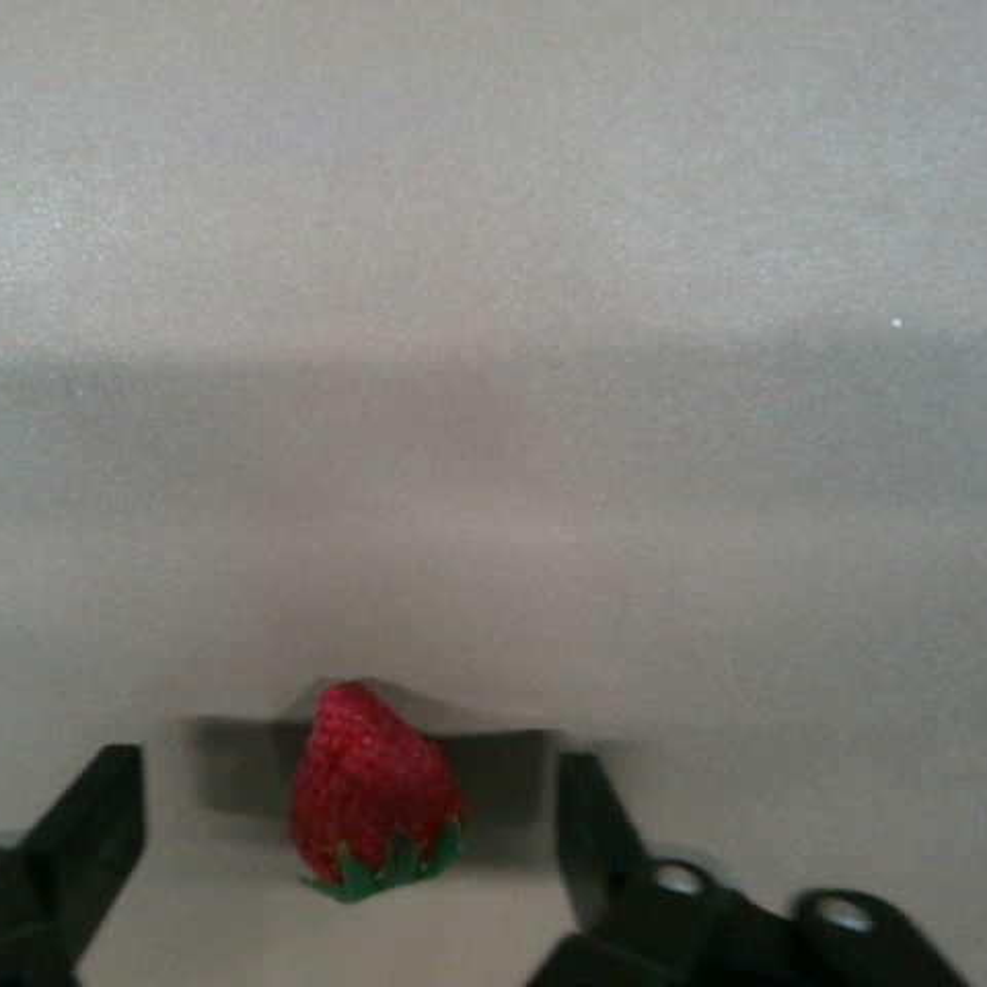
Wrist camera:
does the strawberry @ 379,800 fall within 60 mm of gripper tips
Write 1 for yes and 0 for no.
1
